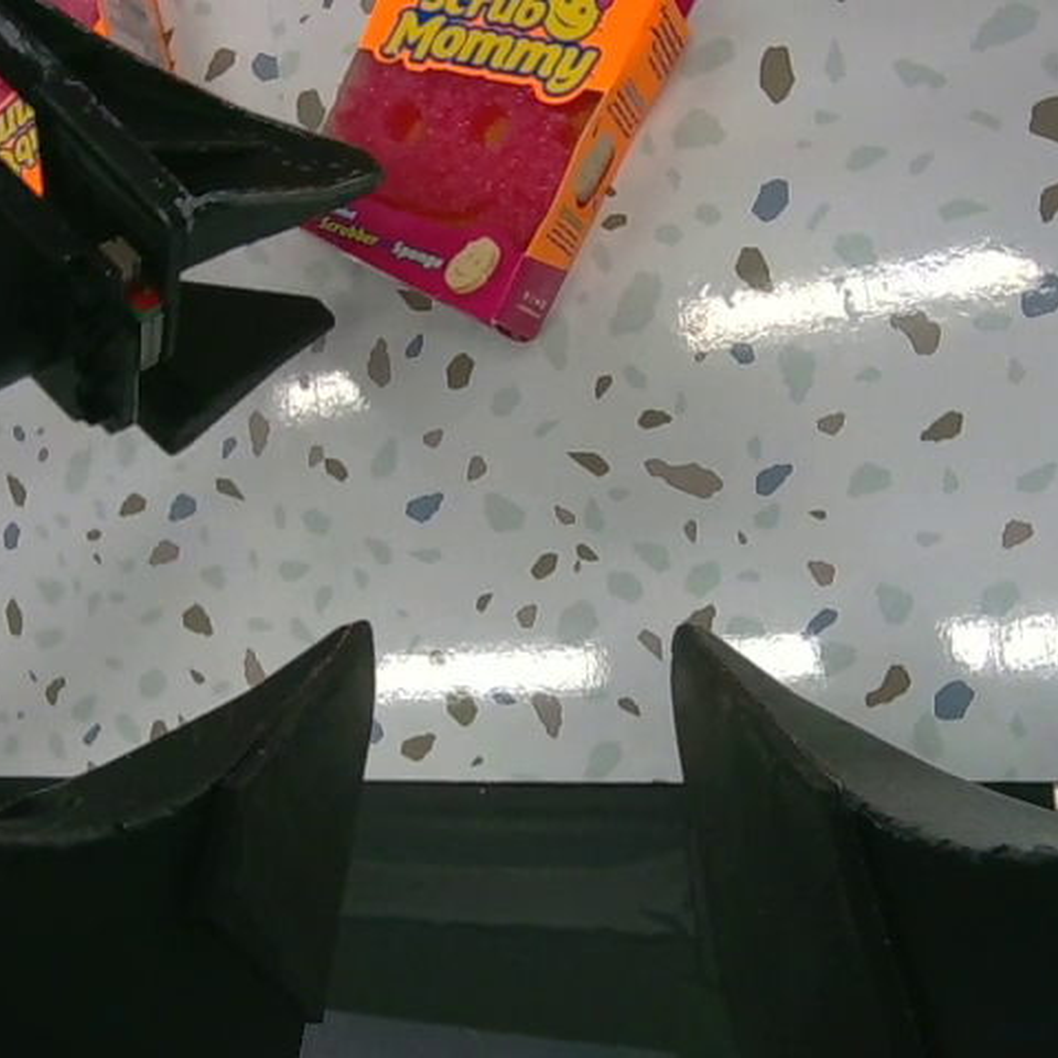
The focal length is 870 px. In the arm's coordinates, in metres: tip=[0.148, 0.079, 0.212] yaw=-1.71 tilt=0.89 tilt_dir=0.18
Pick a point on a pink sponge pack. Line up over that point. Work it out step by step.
Pink sponge pack: pixel (499, 111)
Where the gripper would land: (717, 566)
Gap right in the picture ≈ -0.073 m
Gap up in the picture ≈ 0.168 m
Picture right, in the arm's axes = (cos(yaw), sin(yaw)) = (cos(-1.71), sin(-1.71)) = (-0.139, -0.990)
Picture up, in the arm's axes = (-sin(yaw), cos(yaw)) = (0.990, -0.139)
Move = gap right * picture right + gap up * picture up = -0.073 * (-0.139, -0.990) + 0.168 * (0.990, -0.139) = (0.176, 0.049) m
New position = tip + move = (0.148, 0.079) + (0.176, 0.049) = (0.324, 0.128) m
Length of the move = sqrt(0.176^2 + 0.049^2) = 0.183 m
Already lined up (within 0.02 m)? 0.183 >= 0.02, so no
